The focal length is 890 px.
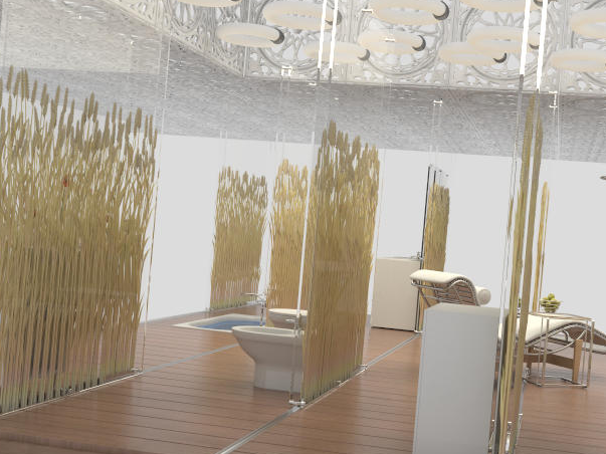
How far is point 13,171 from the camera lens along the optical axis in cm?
449

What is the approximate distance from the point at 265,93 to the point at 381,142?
5.28 meters

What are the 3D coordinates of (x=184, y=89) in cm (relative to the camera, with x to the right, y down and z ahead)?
(-158, -184, 1219)

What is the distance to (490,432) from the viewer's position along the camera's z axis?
3666mm

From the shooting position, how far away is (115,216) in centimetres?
550

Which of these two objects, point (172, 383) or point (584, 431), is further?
point (172, 383)

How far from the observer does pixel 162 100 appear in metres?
5.99

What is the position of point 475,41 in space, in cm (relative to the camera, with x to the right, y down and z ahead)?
(167, -179, 850)

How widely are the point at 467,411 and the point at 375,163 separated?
9.60 ft

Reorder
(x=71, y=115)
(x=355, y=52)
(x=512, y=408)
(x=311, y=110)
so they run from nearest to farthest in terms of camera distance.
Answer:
1. (x=512, y=408)
2. (x=71, y=115)
3. (x=355, y=52)
4. (x=311, y=110)

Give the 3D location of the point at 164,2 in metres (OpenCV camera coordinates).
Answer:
(-0.89, -1.46, 5.90)

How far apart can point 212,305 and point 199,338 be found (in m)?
2.50

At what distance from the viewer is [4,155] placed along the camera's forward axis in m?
4.41

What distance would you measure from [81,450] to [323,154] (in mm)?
2132

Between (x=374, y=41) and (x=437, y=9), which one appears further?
(x=437, y=9)

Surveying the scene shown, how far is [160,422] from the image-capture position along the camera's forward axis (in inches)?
183

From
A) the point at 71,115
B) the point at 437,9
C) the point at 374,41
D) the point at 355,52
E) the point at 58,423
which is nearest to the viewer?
the point at 58,423

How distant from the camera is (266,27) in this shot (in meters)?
9.26

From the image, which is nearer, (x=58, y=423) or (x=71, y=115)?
(x=58, y=423)

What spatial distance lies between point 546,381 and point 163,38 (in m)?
3.93

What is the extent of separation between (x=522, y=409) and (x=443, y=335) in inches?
58.8

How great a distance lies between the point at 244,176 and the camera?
11225 millimetres

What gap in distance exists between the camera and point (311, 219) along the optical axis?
5324 millimetres
